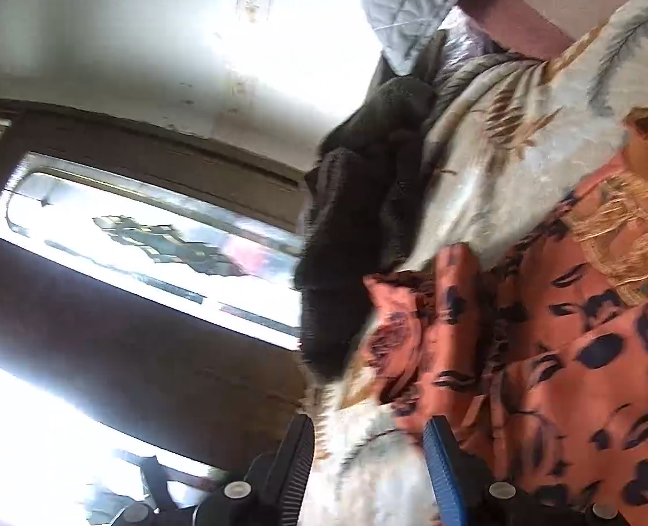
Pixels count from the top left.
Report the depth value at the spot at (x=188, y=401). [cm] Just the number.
95.1
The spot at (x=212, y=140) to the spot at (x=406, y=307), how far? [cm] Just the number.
114.3
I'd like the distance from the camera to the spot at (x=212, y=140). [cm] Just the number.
121.9
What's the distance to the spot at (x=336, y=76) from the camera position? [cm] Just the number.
93.1
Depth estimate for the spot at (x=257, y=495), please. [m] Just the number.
0.070
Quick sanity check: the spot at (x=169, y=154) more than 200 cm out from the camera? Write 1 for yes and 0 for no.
0
